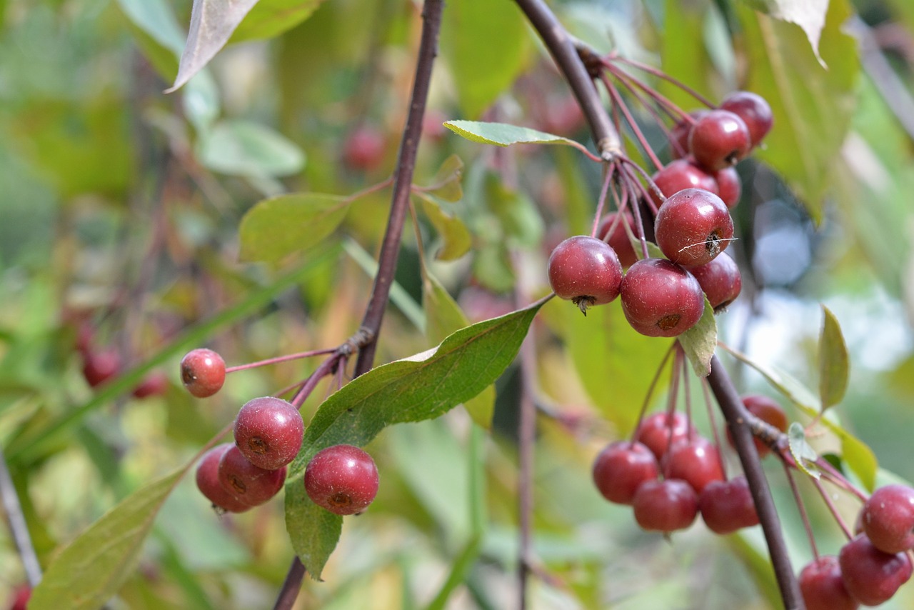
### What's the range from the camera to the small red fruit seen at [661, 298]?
187 millimeters.

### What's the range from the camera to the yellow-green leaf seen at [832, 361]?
236 millimeters.

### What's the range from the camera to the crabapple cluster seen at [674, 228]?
191 millimeters.

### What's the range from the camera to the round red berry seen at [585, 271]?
193 millimeters.

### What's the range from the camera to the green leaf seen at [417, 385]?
205 millimeters.

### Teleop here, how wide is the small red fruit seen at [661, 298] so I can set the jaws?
13 millimeters.

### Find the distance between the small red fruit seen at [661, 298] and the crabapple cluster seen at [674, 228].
11 millimeters.

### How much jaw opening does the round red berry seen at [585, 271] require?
12 millimeters.

